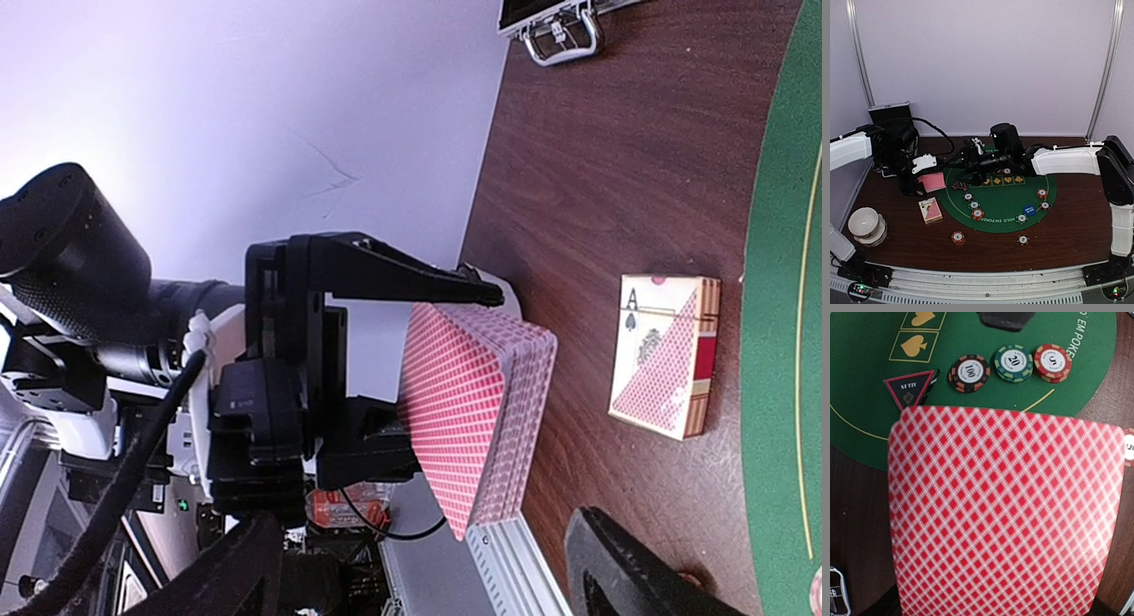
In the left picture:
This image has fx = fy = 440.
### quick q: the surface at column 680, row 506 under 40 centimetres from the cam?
Yes

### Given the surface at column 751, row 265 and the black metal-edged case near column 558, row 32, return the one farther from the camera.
The black metal-edged case near column 558, row 32

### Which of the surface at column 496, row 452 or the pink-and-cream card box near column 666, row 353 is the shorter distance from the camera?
The surface at column 496, row 452

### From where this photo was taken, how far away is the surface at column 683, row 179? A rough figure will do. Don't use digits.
Twenty-three centimetres

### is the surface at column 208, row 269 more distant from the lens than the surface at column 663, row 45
Yes

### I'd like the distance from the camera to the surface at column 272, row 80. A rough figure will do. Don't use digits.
Forty-six centimetres

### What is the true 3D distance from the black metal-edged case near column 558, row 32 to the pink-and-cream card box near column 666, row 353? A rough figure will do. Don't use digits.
Twenty-eight centimetres

